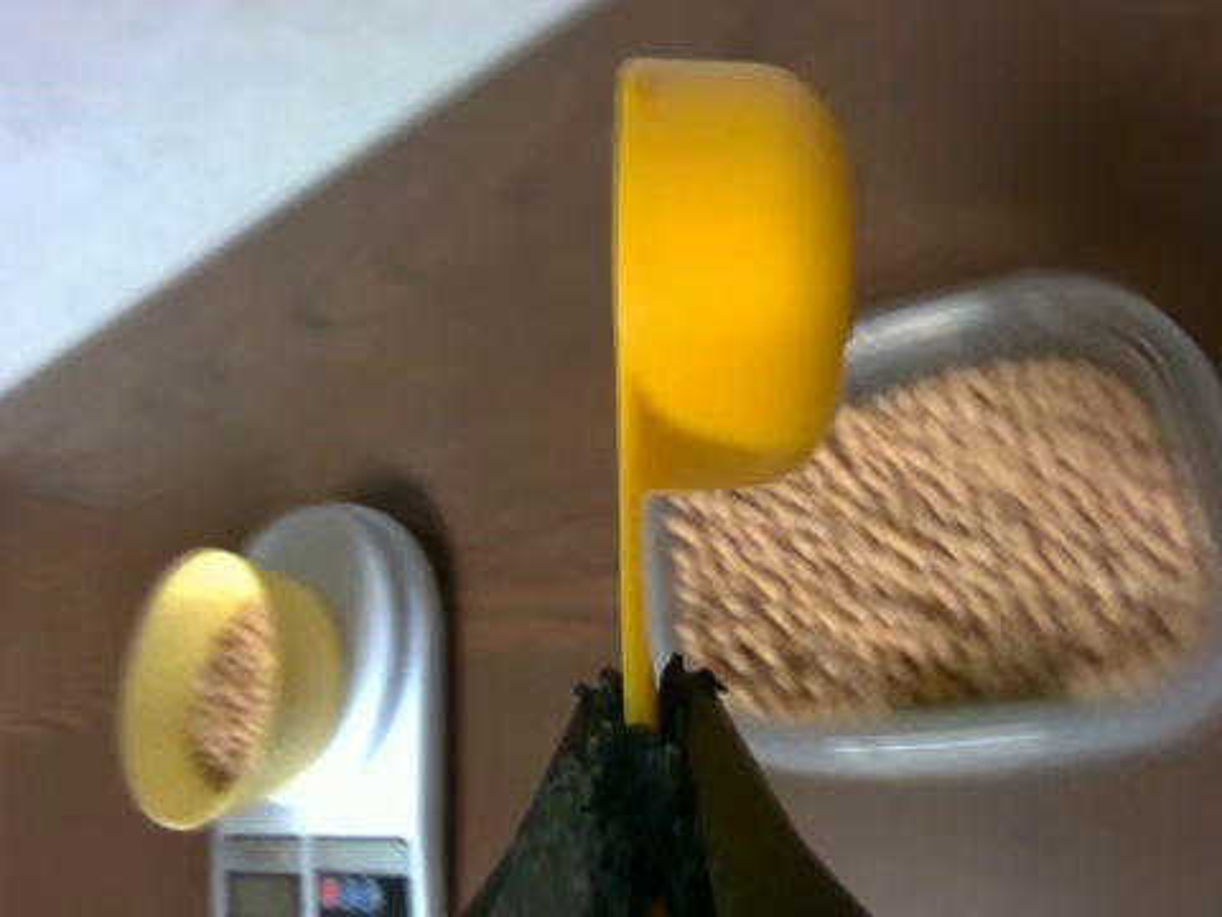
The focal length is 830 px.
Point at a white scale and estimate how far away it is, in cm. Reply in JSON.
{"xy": [329, 852], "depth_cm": 37.9}
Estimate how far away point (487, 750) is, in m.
0.369
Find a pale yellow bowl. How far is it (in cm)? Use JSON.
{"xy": [210, 584], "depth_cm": 39.8}
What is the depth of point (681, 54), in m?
0.411
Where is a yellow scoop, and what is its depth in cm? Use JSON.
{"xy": [729, 182], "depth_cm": 10.3}
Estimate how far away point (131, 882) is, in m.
0.498
